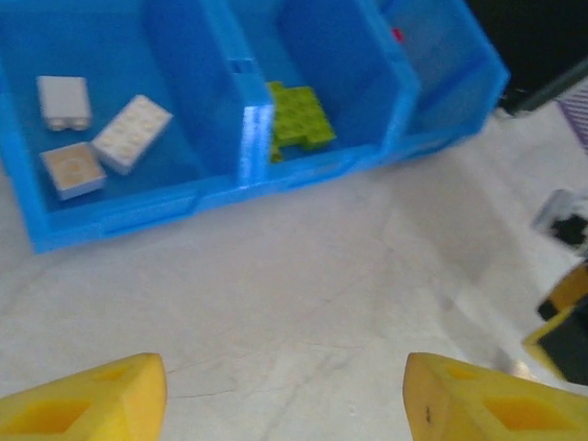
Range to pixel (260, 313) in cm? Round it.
34
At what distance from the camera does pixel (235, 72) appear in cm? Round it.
28
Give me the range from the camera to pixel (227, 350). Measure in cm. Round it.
31
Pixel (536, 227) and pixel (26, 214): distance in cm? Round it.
34
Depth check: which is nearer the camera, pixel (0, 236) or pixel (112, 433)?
pixel (112, 433)
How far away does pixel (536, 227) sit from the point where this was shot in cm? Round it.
30
